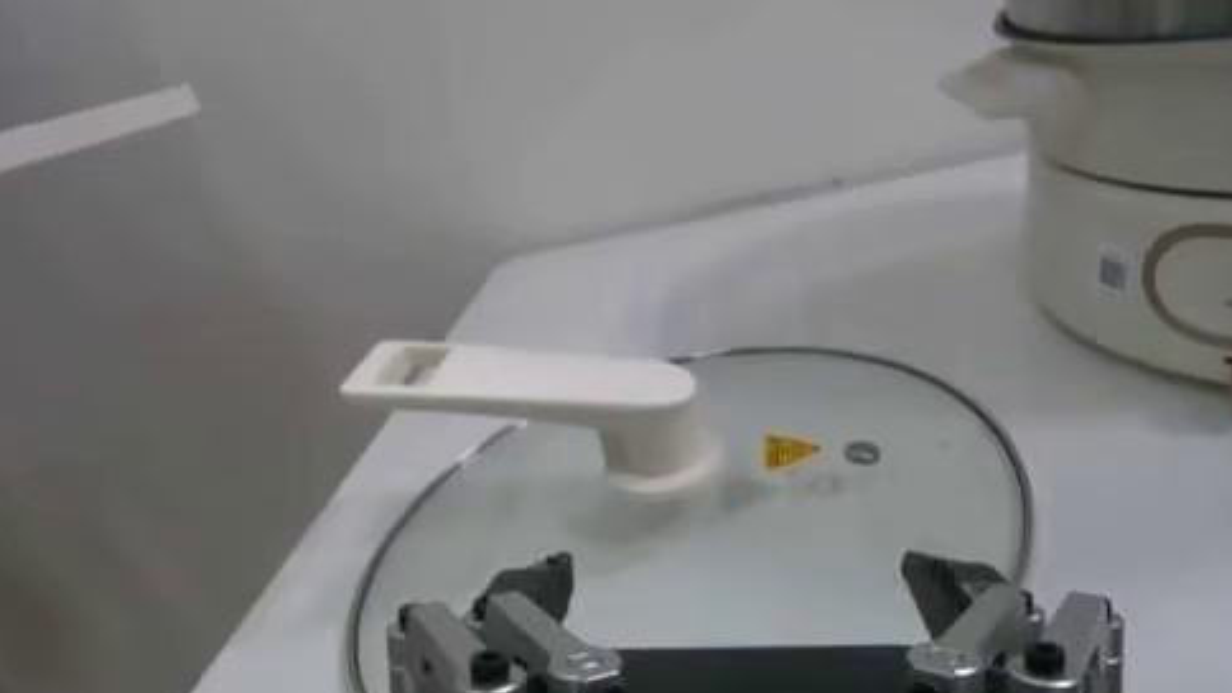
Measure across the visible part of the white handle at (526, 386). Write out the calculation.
True size ≈ 15.3 cm
Opposite edges: (386, 341), (720, 450)
Size in the image = sqrt((720 - 386)^2 + (450 - 341)^2) = 351 px
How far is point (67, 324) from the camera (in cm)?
84.3
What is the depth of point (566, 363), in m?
0.353
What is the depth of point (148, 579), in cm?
99.4
